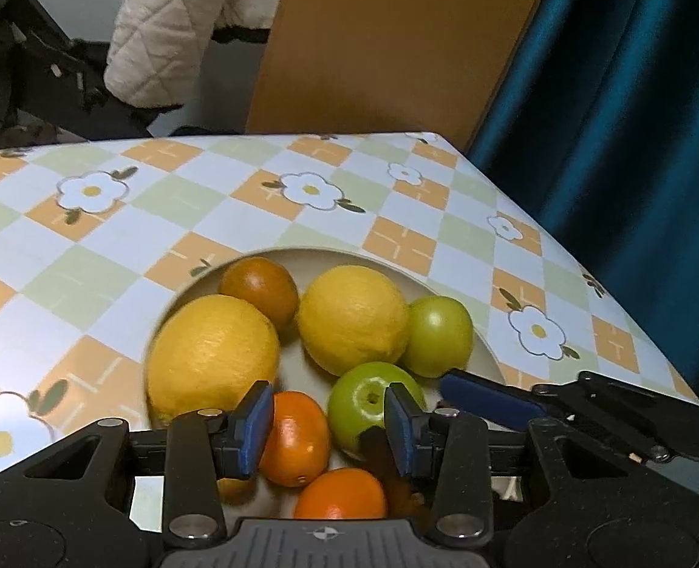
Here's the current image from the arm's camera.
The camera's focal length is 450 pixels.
Tell me the distance between the point at (673, 20) and the point at (475, 344).
A. 45.9 centimeters
B. 21.0 centimeters
Answer: A
Tell me the distance between the point at (518, 11) and the point at (442, 223).
A. 68.5 centimeters
B. 32.7 centimeters
Answer: B
Tell me the distance between the point at (181, 564) and the point at (114, 243).
A. 44.9 centimeters
B. 25.7 centimeters
Answer: B
The point at (449, 468) and the point at (673, 20): which is further from the camera?
A. the point at (673, 20)
B. the point at (449, 468)
Answer: A
Work out whether the point at (442, 223) or the point at (114, 243) is the more distant one.
A. the point at (114, 243)
B. the point at (442, 223)
Answer: B
Next: the point at (518, 11) or the point at (181, 564), which is closer to the camera?
A. the point at (518, 11)
B. the point at (181, 564)
Answer: B
Does the point at (475, 344) sit beyond the 40 centimeters mark from the camera?
A. No
B. Yes
Answer: A
